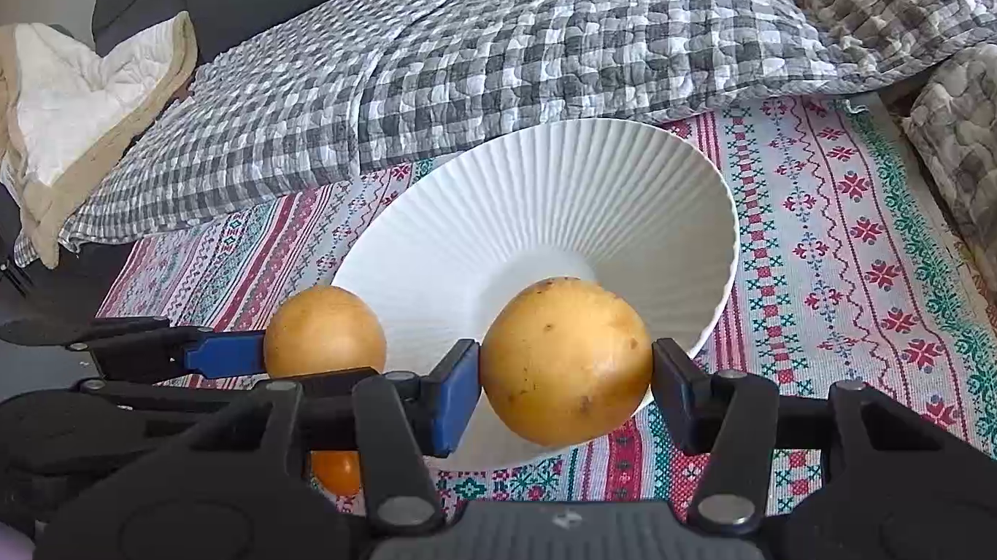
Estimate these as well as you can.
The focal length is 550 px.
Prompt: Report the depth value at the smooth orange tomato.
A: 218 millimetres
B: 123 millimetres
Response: A

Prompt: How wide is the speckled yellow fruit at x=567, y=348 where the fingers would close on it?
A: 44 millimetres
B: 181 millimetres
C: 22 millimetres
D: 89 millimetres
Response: A

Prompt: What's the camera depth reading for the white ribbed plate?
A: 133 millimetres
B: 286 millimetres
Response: B

